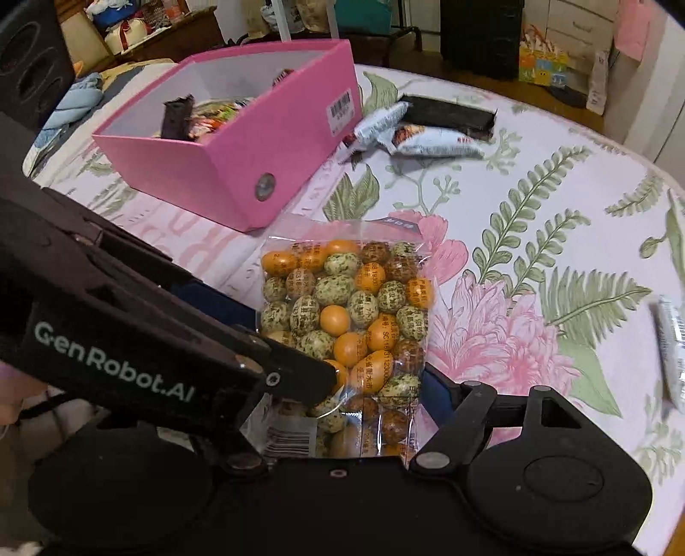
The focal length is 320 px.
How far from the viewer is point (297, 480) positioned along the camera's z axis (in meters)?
0.05

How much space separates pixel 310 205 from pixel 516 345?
213mm

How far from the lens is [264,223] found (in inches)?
11.04

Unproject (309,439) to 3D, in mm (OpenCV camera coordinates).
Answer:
(-11, 59, 123)

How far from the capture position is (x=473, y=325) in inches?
8.32

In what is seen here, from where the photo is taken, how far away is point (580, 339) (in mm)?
186

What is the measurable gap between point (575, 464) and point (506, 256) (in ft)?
0.71

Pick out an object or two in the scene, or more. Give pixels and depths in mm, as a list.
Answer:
- pink box (240,170): 226 mm
- black packet (450,113): 304 mm

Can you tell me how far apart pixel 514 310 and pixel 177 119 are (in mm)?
398

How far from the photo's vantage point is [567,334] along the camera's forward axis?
191 millimetres

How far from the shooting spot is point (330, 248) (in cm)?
17.1

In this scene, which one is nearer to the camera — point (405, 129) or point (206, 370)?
point (206, 370)

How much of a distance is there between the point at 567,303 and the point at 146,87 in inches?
22.10

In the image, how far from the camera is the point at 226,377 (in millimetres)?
62

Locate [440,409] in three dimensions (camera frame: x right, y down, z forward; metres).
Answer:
(0.038, 0.042, 0.109)

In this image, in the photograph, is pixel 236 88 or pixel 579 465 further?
pixel 236 88

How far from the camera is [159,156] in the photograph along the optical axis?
0.23 meters

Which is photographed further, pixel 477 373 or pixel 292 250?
pixel 477 373
